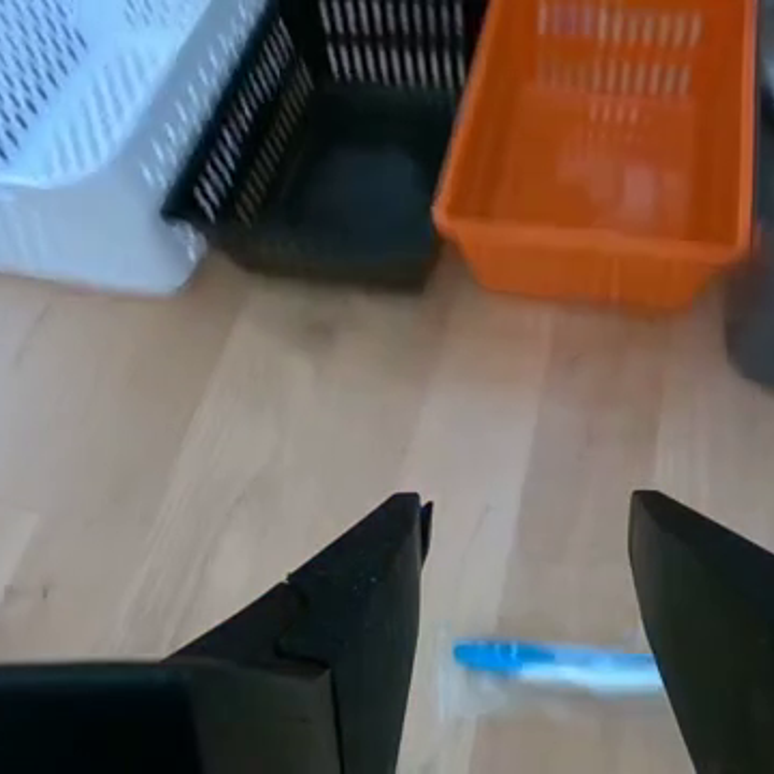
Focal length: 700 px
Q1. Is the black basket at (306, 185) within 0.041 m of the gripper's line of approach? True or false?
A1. False

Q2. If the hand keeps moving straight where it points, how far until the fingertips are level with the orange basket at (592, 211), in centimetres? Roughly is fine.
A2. Approx. 23 cm

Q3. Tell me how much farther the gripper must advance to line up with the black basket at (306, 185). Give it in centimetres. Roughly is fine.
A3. Approx. 26 cm

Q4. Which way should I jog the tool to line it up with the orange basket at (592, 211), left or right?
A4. Right

